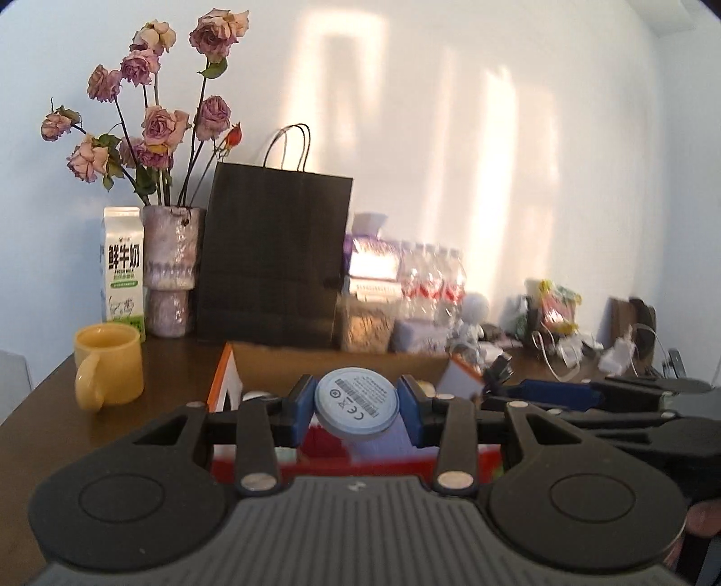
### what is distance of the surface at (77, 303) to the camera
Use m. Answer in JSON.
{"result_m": 0.58}

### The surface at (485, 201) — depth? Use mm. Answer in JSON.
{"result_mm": 792}

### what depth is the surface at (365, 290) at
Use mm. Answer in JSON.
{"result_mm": 597}

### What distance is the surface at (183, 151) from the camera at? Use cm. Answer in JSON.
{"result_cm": 56}

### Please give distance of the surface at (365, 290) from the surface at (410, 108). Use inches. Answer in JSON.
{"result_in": 18}

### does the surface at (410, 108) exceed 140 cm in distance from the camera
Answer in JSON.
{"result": false}

